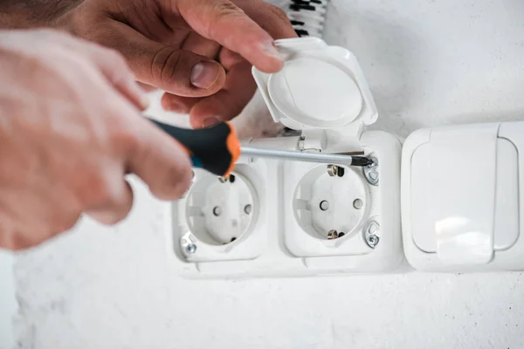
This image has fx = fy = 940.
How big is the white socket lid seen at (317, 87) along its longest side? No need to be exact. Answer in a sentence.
Along its longest axis, the white socket lid seen at (317, 87) measures 3 inches.
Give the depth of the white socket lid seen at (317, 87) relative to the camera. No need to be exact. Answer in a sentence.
Measured from the camera, the white socket lid seen at (317, 87) is 22 inches away.
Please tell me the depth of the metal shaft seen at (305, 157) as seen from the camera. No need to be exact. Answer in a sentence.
The depth at the metal shaft seen at (305, 157) is 21 inches.
